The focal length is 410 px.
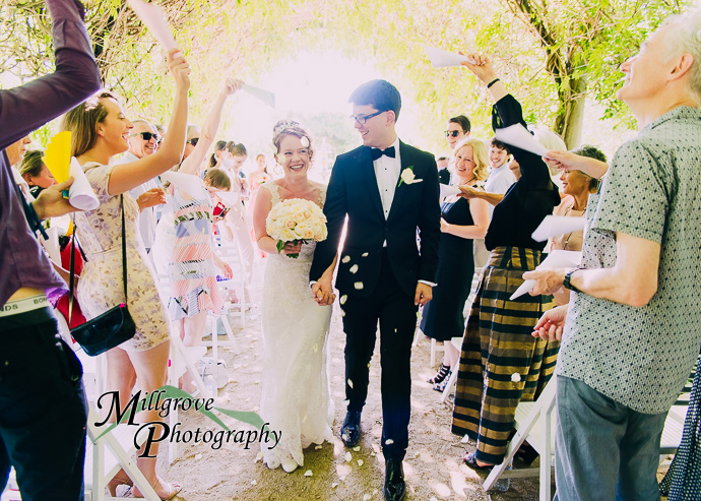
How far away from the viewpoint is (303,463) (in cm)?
282

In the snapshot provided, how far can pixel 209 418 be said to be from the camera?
127 inches

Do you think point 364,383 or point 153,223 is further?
point 153,223

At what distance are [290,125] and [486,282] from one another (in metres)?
1.72

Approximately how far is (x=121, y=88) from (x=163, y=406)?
3.76m

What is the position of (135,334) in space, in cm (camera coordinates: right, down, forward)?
(-112, 44, 217)

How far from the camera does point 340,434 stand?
3.15 metres

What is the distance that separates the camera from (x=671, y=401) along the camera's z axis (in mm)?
1377

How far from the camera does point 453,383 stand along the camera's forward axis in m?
3.67

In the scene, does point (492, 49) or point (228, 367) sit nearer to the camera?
point (228, 367)

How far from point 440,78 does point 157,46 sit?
395 centimetres

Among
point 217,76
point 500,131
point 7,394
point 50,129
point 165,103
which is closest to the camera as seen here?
point 7,394

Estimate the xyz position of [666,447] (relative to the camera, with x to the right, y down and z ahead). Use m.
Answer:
(1.56, 0.97, 2.04)

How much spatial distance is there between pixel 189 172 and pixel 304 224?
4.10 ft

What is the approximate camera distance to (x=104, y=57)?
13.5 ft

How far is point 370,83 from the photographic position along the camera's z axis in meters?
2.51

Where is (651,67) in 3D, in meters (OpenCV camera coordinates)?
(0.94, -0.57, 1.29)

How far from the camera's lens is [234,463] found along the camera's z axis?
2.87m

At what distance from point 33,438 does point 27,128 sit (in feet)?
3.15

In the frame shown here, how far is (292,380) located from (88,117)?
1960 millimetres

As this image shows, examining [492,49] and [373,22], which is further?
[373,22]

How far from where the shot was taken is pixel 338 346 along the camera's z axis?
5172 mm

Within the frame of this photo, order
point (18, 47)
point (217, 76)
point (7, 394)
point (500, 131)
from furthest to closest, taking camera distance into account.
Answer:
point (217, 76) > point (18, 47) > point (500, 131) > point (7, 394)
